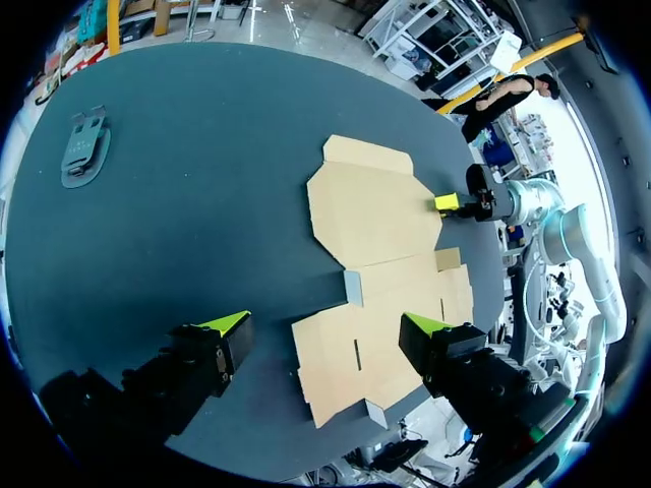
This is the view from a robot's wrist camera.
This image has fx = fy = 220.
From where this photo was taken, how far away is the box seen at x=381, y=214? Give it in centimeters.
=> approx. 29.2 cm
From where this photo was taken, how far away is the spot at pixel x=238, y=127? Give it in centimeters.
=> approx. 21.8 cm
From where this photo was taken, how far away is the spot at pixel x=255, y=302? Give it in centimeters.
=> approx. 19.2 cm
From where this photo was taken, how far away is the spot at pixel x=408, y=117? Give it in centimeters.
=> approx. 41.4 cm
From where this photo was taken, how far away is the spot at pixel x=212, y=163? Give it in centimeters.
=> approx. 19.6 cm
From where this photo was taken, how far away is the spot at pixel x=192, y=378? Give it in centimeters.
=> approx. 4.9 cm
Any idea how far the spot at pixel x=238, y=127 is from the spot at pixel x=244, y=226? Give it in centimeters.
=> approx. 12.4 cm
